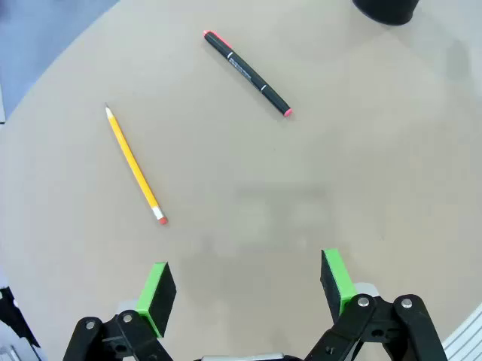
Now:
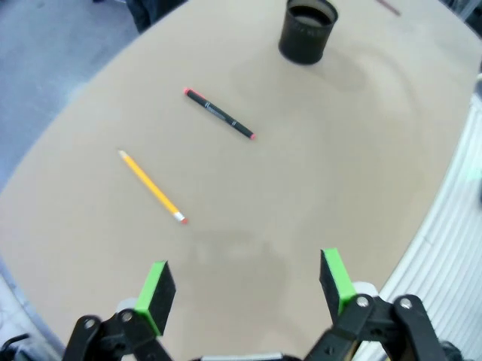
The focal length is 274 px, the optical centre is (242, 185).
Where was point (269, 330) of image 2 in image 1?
out of view
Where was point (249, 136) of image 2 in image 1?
[283, 111]
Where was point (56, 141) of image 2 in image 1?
[48, 88]
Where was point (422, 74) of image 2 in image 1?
out of view
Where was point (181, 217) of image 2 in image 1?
[160, 215]
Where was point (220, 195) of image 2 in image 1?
[221, 195]
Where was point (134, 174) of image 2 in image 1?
[116, 142]
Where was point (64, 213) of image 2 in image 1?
[39, 176]
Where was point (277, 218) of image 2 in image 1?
[299, 247]
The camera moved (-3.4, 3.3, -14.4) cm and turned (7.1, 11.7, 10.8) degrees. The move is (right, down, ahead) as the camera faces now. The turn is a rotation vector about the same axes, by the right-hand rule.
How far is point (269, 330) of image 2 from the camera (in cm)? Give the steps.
In image 1: out of view, so can't triangulate
Depth by eye ≈ 34.8 cm
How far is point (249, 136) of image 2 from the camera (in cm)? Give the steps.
In image 1: (283, 111)
Lens distortion: small
Without the rotation = (283, 111) rotated by (-7.1, -11.7, -10.8) degrees = (216, 146)
Shift in x = 216 - 249 = -33 px
Pixels from centre = 216 - 242 = -26 px
Depth = (focal length * move right - pixels from centre * move ahead) / shift = (274 * (-3.4) - (-26) * (-14.4)) / (-33) = (-931.6 - 374.4) / (-33) = -1306 / (-33) = 39.6 cm
